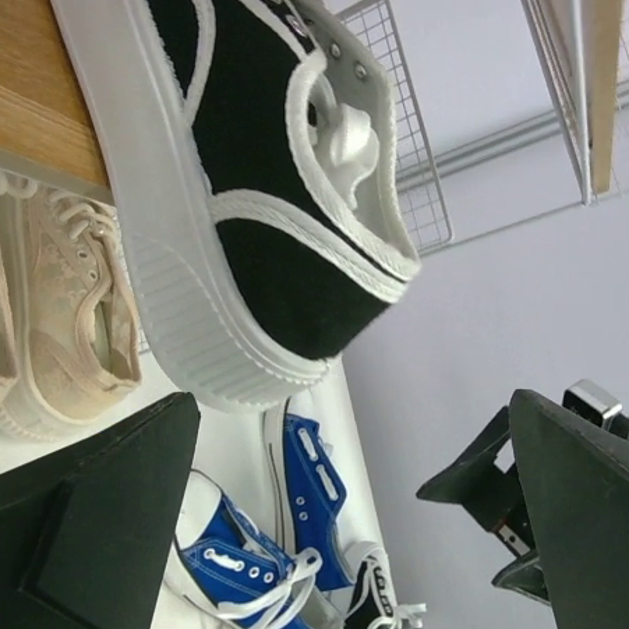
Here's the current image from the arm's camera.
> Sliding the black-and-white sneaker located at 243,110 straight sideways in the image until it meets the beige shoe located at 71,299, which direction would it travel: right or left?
Left.
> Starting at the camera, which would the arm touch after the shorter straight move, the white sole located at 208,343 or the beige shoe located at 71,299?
The white sole.
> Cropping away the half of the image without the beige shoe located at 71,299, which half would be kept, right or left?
Left.
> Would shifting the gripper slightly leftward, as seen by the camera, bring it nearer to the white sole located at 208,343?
Yes.
